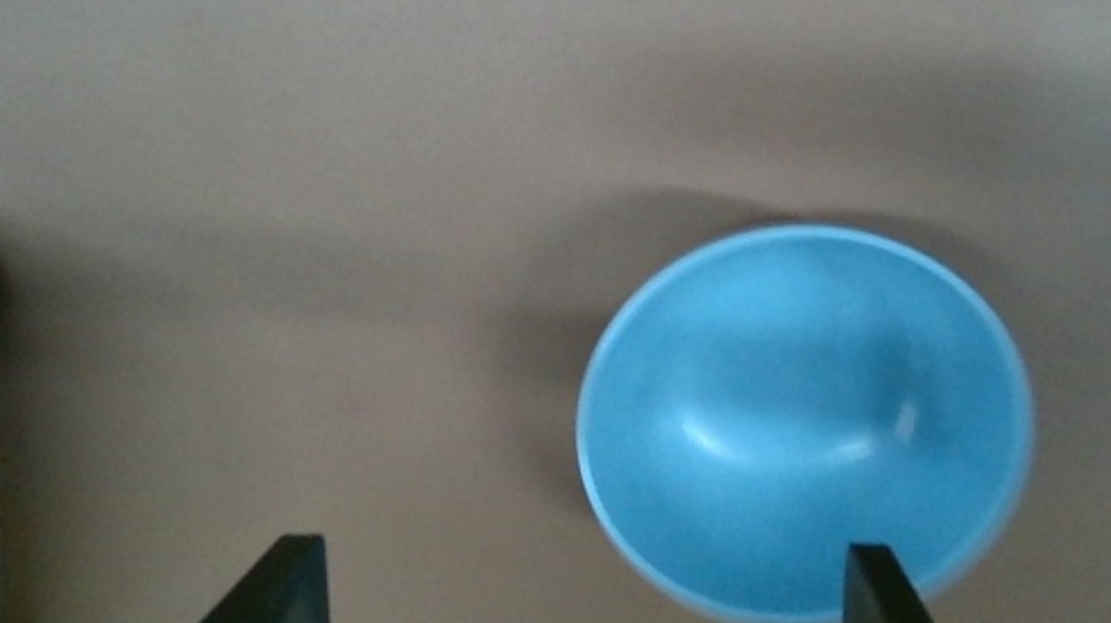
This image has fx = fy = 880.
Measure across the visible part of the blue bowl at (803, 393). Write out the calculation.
Physical size ≈ 13.6 cm
Opposite edges: (593, 502), (1014, 346)
Size in pixels = √((1014 − 593)² + (502 − 346)²) = 449 px
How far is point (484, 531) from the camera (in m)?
0.334
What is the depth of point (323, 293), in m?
0.308
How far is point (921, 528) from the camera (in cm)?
28.7
